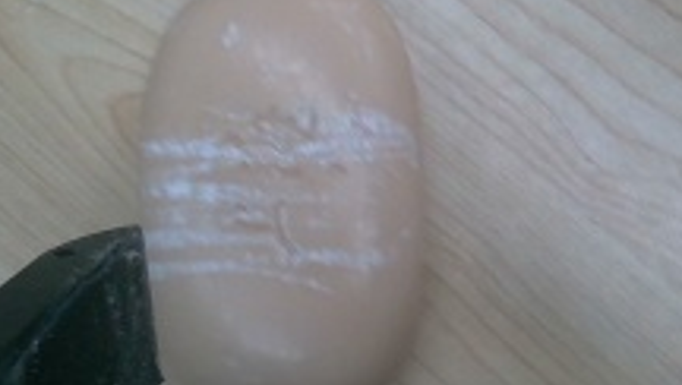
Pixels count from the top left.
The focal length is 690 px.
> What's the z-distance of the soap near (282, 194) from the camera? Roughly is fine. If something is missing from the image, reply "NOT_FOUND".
Roughly 131 millimeters.
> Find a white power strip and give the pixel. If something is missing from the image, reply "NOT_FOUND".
NOT_FOUND
